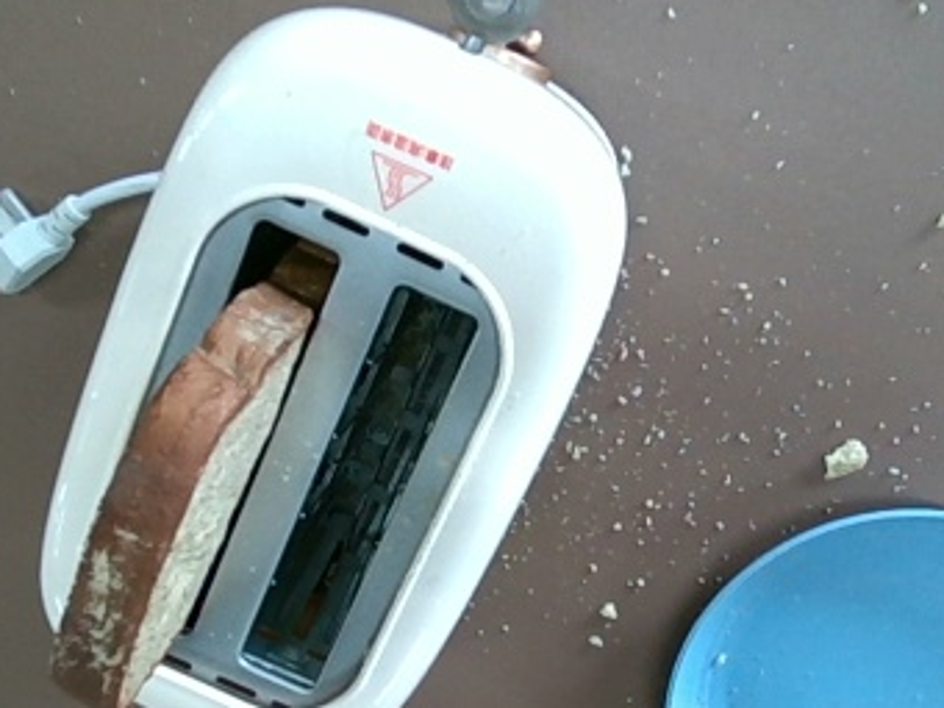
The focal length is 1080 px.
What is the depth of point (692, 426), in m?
0.458
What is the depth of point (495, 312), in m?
0.289
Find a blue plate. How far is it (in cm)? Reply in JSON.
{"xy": [903, 701], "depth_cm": 48.2}
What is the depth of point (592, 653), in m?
0.495
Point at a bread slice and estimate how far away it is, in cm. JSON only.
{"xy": [201, 437], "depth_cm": 24.1}
